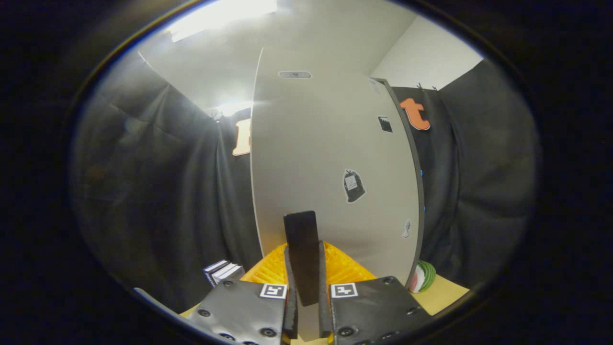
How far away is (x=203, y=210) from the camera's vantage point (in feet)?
2.44

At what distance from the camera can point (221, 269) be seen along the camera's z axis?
1.543 ft

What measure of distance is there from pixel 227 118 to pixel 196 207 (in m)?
0.78

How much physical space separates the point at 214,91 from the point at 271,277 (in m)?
2.66

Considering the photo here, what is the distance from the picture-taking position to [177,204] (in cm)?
56.7

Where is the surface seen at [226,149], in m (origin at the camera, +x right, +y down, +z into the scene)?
(-0.572, -0.226, 0.946)

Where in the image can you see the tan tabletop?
(445, 292)

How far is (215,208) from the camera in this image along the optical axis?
84.2 cm

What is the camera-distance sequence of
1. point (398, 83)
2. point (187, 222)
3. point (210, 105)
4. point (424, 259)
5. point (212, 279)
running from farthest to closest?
point (210, 105)
point (398, 83)
point (424, 259)
point (187, 222)
point (212, 279)

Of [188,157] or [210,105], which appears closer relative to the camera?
[188,157]

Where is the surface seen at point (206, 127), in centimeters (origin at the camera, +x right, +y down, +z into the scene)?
(-70.0, -39.5, 84.0)

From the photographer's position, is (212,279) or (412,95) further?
(412,95)

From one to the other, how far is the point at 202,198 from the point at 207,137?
456mm

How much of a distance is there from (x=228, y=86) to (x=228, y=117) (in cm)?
135.4

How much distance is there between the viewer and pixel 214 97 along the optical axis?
1803 millimetres

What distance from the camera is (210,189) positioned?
83.6 centimetres

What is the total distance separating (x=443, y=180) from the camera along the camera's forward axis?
2.382 feet

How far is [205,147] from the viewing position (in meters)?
0.83
